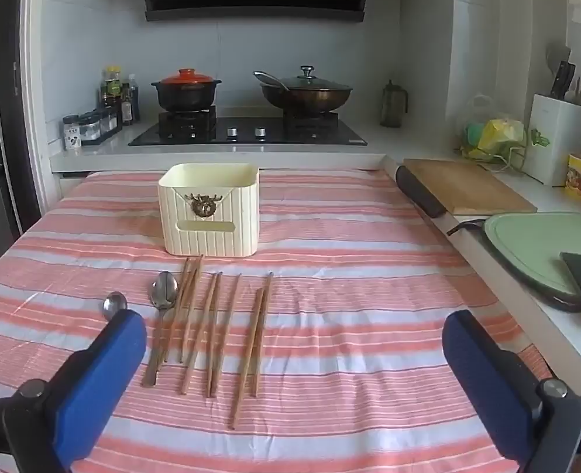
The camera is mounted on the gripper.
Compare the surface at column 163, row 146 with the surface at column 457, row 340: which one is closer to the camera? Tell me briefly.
Looks like the surface at column 457, row 340.
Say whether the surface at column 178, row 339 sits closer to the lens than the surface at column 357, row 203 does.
Yes
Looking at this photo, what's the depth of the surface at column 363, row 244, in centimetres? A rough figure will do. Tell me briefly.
65 cm, roughly.
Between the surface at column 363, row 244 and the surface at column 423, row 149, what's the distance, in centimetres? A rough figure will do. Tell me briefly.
59 cm or so.
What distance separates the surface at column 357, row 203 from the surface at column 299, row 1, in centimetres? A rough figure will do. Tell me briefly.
Around 92 cm.
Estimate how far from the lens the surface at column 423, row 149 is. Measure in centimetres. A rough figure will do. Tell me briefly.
About 107 cm from the camera.
